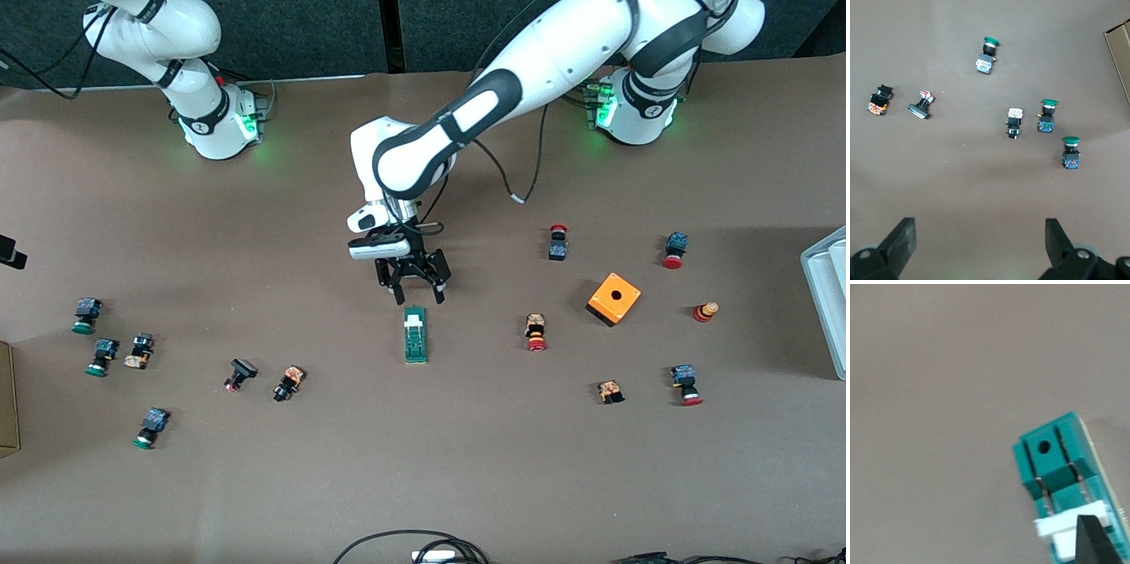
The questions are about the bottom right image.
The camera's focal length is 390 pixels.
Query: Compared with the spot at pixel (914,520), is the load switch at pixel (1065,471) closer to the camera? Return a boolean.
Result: True
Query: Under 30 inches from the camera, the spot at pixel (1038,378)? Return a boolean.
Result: True
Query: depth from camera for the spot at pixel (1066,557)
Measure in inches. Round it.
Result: ~8 inches
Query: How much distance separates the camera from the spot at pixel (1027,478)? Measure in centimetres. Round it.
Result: ~24 centimetres
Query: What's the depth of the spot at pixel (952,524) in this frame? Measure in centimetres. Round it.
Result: ~31 centimetres
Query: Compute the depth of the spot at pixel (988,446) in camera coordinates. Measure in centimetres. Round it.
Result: ~32 centimetres
